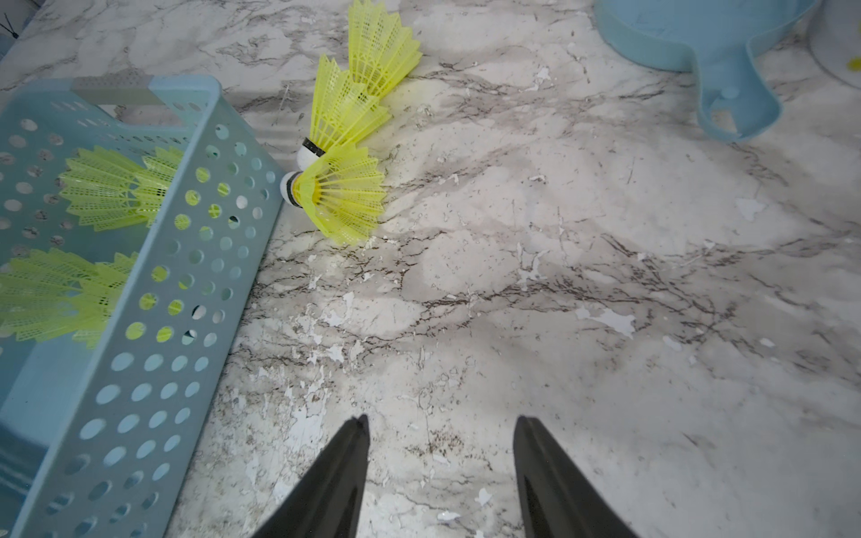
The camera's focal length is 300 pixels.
Suppose you stand behind the camera facing the same way. Which shoulder, left or right, is the neon yellow shuttlecock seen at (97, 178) farther from?
right

Which half of the photo, right or left, would you crop off to keep the neon yellow shuttlecock?
right

